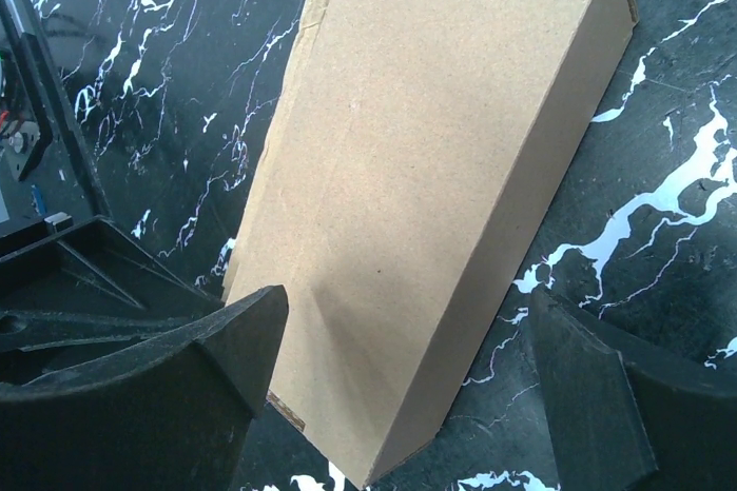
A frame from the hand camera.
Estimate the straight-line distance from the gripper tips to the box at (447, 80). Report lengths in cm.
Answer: about 6.9 cm
